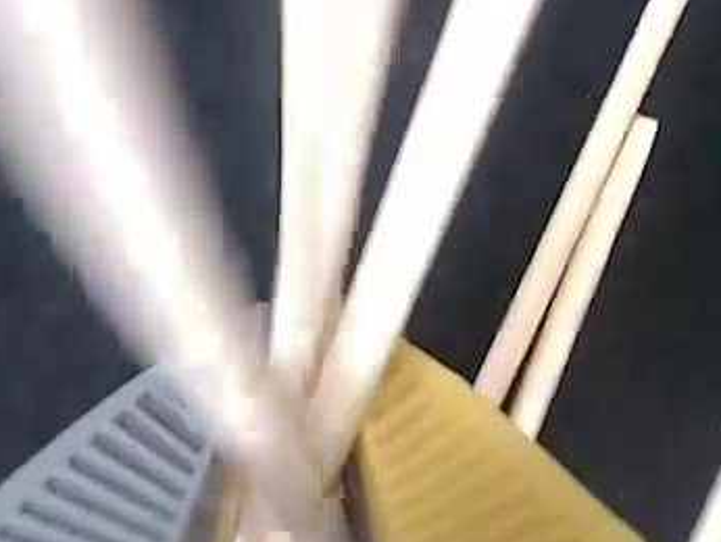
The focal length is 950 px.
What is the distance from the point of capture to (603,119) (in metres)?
0.159

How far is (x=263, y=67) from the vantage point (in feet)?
0.518

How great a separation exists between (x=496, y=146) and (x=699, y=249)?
0.040 m

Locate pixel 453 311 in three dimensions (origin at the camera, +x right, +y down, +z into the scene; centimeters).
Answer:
(1.6, 0.7, 17.0)

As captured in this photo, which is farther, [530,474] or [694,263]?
[694,263]

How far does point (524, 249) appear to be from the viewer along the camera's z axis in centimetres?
16.7

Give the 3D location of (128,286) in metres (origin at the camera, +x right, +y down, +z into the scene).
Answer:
(-0.041, 0.003, 0.166)

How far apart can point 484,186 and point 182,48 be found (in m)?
0.057

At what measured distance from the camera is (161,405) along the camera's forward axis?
0.366 ft

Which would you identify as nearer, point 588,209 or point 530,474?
point 530,474

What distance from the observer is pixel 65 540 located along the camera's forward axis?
0.090 meters

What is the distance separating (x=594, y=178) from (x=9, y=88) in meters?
0.101

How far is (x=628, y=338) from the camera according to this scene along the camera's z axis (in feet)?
0.561

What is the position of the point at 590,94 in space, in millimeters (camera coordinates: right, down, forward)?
(39, -30, 160)

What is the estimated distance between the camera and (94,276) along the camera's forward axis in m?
0.167

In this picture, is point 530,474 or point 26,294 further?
point 26,294

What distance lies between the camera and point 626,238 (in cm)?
16.7

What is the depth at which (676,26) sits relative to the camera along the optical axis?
6.12 inches

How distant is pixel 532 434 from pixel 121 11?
0.335ft
